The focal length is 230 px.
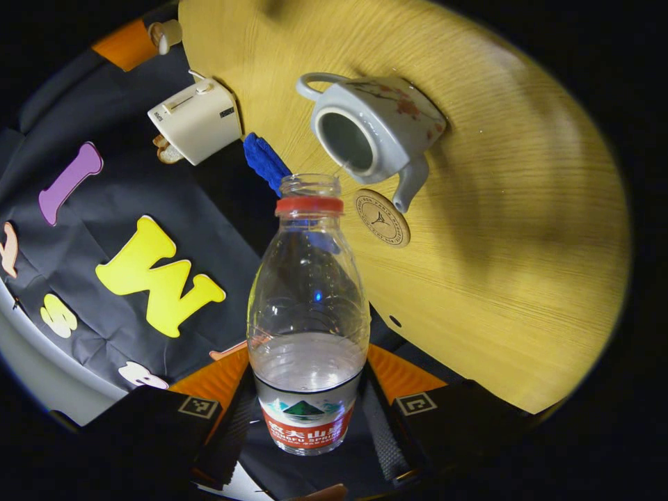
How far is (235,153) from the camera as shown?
470 mm

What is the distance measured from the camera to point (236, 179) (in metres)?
0.48

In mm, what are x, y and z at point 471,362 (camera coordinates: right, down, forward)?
(348, 306, 395)

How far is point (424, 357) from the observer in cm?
69.1

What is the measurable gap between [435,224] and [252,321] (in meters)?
0.23

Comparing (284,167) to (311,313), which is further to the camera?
(284,167)

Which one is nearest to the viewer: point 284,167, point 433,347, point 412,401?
point 412,401

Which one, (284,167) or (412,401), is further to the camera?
(284,167)

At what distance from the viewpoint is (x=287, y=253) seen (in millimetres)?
93

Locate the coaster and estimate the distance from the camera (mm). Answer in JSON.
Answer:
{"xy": [382, 218], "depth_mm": 329}

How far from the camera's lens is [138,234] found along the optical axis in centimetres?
40.4

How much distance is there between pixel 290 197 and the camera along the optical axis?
0.09 metres

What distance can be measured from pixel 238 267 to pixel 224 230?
0.375 ft

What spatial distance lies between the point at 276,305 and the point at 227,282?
0.51 metres

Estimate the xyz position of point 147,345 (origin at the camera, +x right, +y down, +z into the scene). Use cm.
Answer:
(-61.8, 37.1, 47.6)

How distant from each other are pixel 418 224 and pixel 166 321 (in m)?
0.70

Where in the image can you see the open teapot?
[377,129]

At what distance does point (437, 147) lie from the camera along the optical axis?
0.507 feet

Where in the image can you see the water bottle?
[308,313]

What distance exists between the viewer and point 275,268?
0.09 m
